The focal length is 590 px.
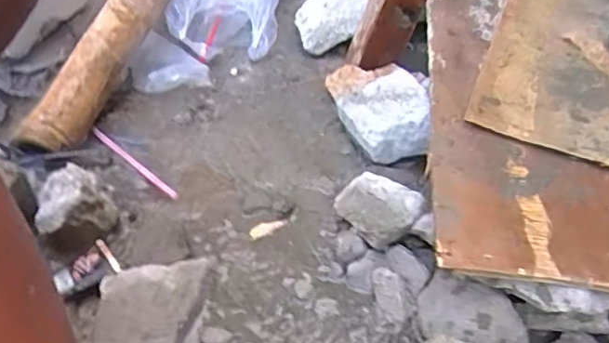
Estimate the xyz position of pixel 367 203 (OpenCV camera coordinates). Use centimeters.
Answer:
(6.3, 3.2, 58.5)

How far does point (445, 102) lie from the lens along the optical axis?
2.053 ft

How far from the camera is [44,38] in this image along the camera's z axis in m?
0.916

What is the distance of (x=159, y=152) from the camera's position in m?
0.730

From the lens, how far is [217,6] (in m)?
0.866

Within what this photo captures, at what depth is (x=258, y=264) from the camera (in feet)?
1.912

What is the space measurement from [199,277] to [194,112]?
0.315 m

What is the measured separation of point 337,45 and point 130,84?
11.96 inches

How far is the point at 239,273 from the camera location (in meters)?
0.574

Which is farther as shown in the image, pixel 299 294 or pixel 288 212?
pixel 288 212

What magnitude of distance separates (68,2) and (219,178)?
19.52 inches

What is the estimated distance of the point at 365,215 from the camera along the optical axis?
0.579 meters

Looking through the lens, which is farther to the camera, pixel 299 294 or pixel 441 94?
pixel 441 94

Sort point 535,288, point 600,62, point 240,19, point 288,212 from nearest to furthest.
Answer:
point 535,288 < point 288,212 < point 600,62 < point 240,19

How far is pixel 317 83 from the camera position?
0.832 m

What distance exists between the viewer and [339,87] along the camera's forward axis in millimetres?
794

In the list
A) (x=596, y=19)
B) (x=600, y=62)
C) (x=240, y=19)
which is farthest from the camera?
(x=240, y=19)

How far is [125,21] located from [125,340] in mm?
477

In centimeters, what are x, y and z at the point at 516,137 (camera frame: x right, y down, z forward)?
(21.5, -3.5, 58.4)

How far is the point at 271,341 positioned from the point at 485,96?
0.338 m

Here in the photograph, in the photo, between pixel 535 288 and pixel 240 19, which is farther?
pixel 240 19

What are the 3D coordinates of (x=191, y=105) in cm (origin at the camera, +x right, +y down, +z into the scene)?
(-15.2, -8.9, 80.8)

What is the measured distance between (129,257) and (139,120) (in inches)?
10.35
